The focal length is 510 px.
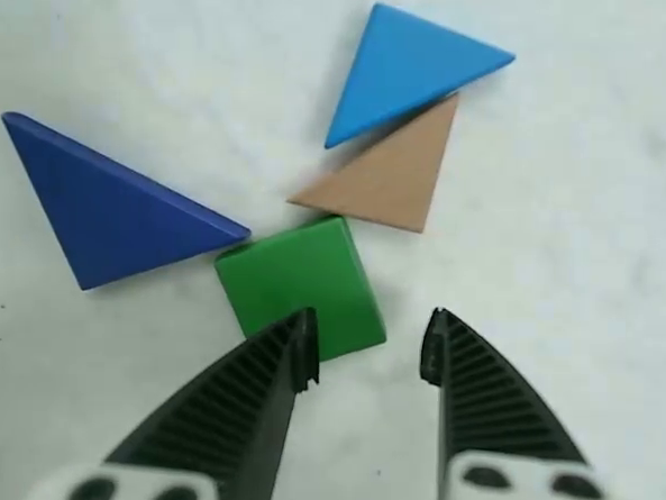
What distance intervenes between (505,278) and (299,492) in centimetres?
9.0

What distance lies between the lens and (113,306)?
14.8 cm

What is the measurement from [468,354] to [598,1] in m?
0.084

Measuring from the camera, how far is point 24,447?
16.5cm

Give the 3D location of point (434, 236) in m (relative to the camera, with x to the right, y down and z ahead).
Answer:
(0.026, -0.003, 0.130)

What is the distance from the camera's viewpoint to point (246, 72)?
0.412 feet

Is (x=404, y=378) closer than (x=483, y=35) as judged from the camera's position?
No

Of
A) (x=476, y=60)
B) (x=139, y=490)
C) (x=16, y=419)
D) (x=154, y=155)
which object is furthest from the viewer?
(x=16, y=419)

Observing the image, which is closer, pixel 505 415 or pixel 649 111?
pixel 505 415

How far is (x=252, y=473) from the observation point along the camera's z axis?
3.41 inches

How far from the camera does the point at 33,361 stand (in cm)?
15.6

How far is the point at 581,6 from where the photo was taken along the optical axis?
0.112 m

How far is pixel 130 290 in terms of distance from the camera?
14.6 cm

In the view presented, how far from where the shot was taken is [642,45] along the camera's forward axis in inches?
4.43

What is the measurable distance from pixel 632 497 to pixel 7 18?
0.212m

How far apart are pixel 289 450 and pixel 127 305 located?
0.208ft

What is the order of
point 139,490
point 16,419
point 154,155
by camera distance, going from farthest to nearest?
point 16,419, point 154,155, point 139,490

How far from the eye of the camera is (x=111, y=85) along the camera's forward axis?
0.131 meters

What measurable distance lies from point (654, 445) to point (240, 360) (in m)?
0.116

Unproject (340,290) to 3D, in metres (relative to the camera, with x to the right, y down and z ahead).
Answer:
(0.002, 0.010, 0.126)

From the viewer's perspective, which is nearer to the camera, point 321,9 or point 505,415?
point 505,415

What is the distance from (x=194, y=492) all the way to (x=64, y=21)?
116mm

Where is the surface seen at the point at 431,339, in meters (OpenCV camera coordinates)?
(0.023, 0.021, 0.115)
